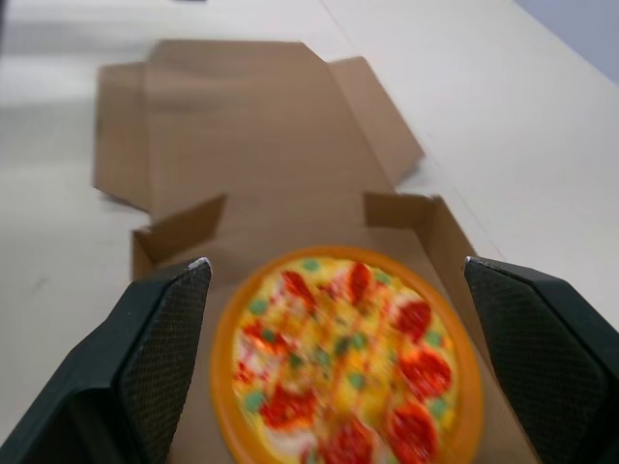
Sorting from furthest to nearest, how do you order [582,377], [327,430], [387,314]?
[387,314] > [327,430] > [582,377]

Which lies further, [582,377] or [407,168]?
[407,168]

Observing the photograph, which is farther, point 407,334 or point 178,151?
point 178,151

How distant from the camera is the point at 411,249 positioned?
30.9cm

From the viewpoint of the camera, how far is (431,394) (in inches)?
8.50

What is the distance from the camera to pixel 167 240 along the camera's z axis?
25.4 centimetres

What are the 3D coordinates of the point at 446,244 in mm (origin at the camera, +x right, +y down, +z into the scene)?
(103, 8, 286)

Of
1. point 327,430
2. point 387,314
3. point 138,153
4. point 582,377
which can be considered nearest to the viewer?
point 582,377

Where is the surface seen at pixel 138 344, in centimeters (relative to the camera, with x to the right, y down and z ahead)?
(-2.8, 1.8, 6.3)

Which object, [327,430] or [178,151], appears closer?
[327,430]

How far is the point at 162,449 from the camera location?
2.76 inches

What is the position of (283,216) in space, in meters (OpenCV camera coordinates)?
(-0.020, -0.014, 0.312)

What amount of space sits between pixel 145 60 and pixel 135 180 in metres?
0.176

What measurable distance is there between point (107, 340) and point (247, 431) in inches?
6.21

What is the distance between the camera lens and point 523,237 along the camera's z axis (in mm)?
334

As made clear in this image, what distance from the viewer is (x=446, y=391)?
0.715 ft

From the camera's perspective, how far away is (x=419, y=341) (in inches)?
9.22

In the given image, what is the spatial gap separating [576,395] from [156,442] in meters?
0.072

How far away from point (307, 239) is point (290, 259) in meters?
0.040

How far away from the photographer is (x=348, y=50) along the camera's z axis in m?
0.485

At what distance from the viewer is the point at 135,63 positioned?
0.401 meters

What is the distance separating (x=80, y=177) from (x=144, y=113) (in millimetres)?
90

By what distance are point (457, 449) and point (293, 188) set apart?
0.725ft
